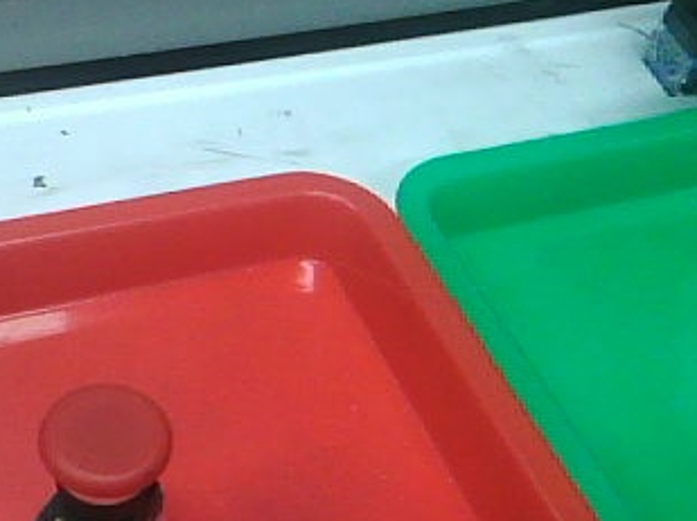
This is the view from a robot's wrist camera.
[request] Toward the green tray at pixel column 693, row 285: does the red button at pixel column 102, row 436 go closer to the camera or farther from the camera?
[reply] farther
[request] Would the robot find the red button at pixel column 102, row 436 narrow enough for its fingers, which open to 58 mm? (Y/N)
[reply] Y
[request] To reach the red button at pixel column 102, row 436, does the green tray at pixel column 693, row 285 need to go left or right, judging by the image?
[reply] left
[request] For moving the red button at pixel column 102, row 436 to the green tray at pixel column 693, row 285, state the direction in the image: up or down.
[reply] up
